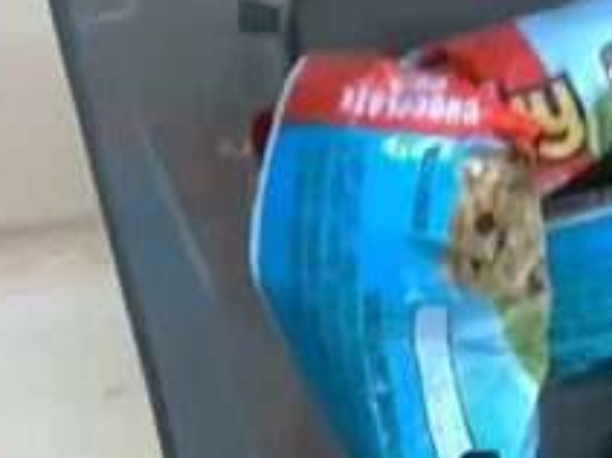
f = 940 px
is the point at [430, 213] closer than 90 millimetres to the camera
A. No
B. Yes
A
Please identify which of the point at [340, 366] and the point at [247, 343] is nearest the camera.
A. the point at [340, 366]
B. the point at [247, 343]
A
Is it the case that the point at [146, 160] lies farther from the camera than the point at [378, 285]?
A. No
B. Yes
B
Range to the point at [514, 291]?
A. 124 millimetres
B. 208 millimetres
A
